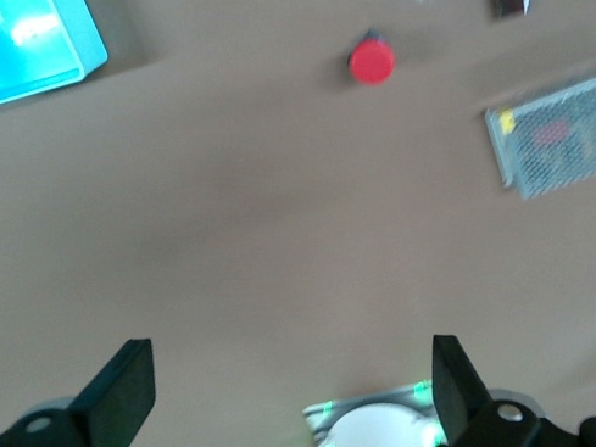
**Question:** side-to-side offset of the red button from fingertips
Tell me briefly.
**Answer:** Maybe 5.1 cm right.

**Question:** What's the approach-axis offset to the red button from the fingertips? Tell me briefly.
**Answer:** Looks like 26.1 cm.

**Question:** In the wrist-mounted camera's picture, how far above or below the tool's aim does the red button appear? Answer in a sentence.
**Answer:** That's 13.5 cm up, gripper frame.

